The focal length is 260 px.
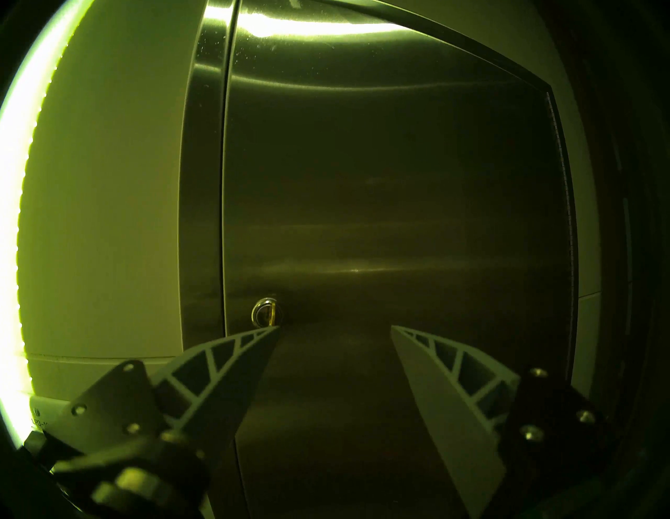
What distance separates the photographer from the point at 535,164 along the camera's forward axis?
0.830 feet

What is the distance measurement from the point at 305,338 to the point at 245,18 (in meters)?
0.241

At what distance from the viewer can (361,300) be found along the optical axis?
0.595ft

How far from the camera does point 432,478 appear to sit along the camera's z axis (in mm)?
201

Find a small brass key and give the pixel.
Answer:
(268,316)

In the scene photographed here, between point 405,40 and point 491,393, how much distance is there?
0.902 ft

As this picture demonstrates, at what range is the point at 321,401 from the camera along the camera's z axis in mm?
170

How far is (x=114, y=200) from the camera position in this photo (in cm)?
13.6

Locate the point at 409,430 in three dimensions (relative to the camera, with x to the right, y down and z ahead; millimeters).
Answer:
(61, 138, 193)

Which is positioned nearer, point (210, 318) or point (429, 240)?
point (210, 318)

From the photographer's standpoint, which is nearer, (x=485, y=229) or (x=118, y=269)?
(x=118, y=269)

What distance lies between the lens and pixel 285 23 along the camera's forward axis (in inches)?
6.56

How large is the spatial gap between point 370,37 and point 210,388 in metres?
0.266

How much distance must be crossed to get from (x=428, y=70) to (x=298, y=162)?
0.157m

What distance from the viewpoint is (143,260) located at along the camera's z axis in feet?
0.467

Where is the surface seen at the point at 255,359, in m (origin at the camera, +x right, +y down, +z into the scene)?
(-0.031, 0.039, 0.098)

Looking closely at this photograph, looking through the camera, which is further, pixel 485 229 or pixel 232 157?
pixel 485 229

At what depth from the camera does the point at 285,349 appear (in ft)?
0.537
